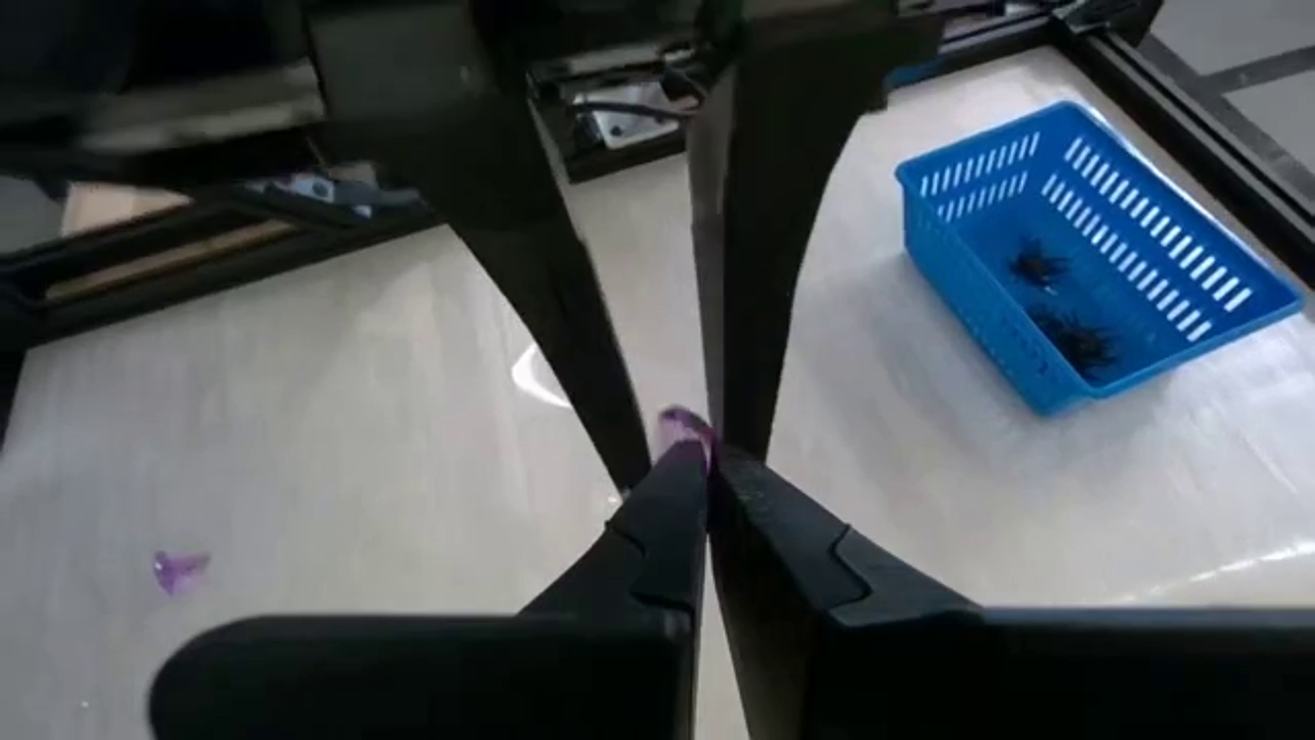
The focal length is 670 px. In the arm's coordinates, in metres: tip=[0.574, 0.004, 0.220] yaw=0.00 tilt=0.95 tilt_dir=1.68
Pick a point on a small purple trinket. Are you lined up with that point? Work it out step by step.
Small purple trinket: at (175, 568)
Going straight down, the gripper lands at: (753, 685)
Offset right in the image ~ -0.288 m
Offset up in the image ~ 0.056 m
Image right, in the arm's axes = (cos(yaw), sin(yaw)) = (cos(0.00), sin(0.00)) = (1.000, 0.000)
Image up, in the arm's axes = (-sin(yaw), cos(yaw)) = (0.000, 1.000)
Move = offset right * image right + offset up * image up = -0.288 * (1.000, 0.000) + 0.056 * (0.000, 1.000) = (-0.288, 0.056) m
Goal = tip + move = (0.574, 0.004) + (-0.288, 0.056) = (0.286, 0.060) m
Length of the move = sqrt((-0.288)**2 + 0.056**2) = 0.293 m
Lined up (within 0.02 m)? 0.293 >= 0.02, so no
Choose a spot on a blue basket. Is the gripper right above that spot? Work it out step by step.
Blue basket: at (1042, 183)
Going straight down, the gripper lands at: (753, 685)
Offset right in the image ~ 0.188 m
Offset up in the image ~ 0.261 m
Image right, in the arm's axes = (cos(yaw), sin(yaw)) = (cos(0.00), sin(0.00)) = (1.000, 0.000)
Image up, in the arm's axes = (-sin(yaw), cos(yaw)) = (0.000, 1.000)
Move = offset right * image right + offset up * image up = 0.188 * (1.000, 0.000) + 0.261 * (0.000, 1.000) = (0.188, 0.261) m
Goal = tip + move = (0.574, 0.004) + (0.188, 0.261) = (0.762, 0.265) m
Length of the move = sqrt(0.188**2 + 0.261**2) = 0.322 m
Lined up (within 0.02 m)? 0.322 >= 0.02, so no
